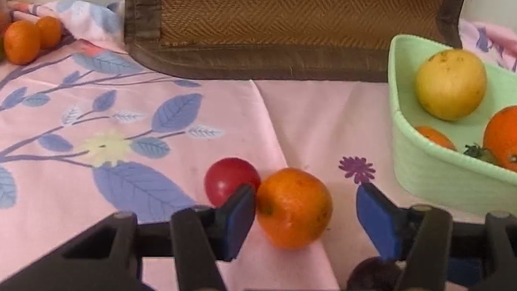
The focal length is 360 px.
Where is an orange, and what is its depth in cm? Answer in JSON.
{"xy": [293, 201], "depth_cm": 15.7}
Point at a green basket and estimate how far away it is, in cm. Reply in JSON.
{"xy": [447, 177], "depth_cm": 19.8}
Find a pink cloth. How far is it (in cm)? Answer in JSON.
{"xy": [33, 151], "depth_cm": 16.9}
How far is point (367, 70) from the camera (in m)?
0.342
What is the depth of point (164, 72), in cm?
27.5
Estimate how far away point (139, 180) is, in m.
0.181
